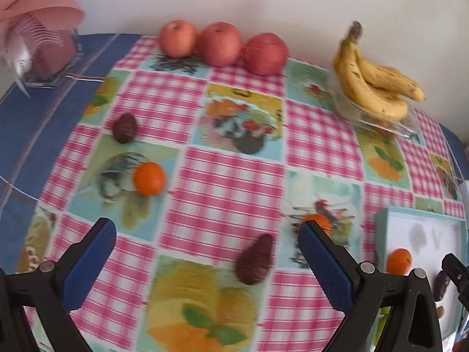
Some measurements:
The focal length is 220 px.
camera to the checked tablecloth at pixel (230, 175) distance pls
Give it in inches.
About 9.8 inches.
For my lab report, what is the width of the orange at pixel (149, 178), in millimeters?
That'd be about 36 millimeters.
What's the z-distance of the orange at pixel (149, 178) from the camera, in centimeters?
21.5 centimeters or so.
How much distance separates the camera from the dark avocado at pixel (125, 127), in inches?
The depth is 9.6 inches.
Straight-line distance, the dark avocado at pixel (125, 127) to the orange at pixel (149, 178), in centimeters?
Just about 7.3 centimeters.
